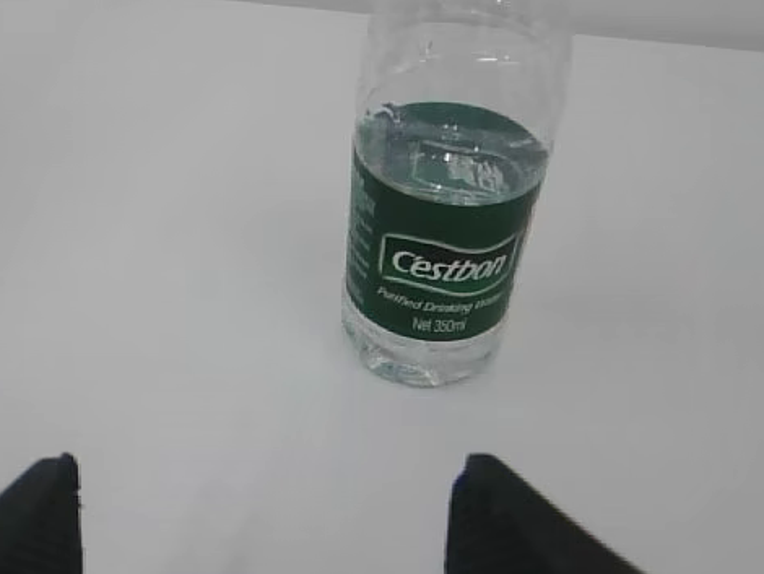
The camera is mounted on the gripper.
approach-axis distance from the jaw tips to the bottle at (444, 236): 12.0 cm
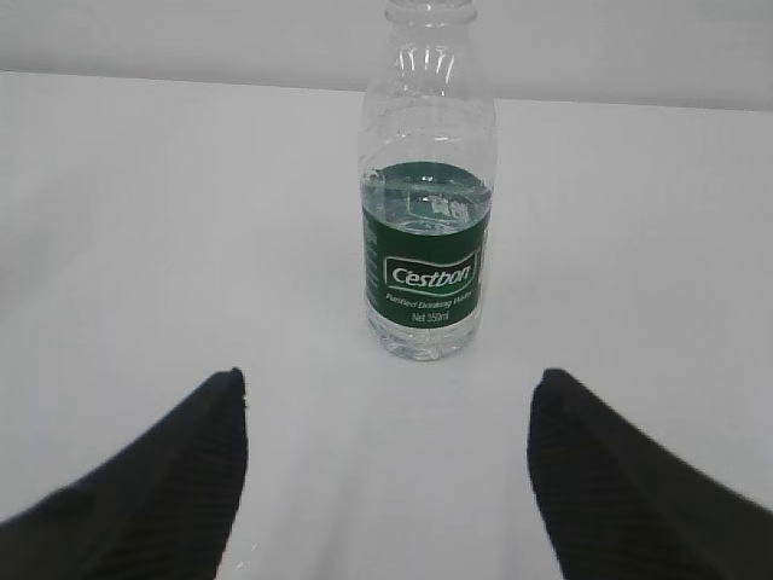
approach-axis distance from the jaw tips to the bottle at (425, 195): 12.6 cm
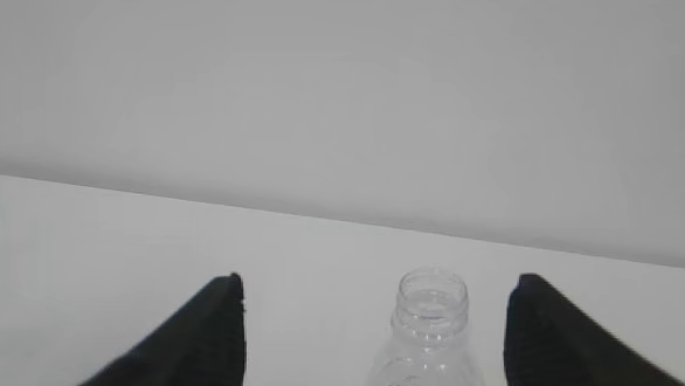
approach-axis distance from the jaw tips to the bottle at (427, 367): 8.2 cm
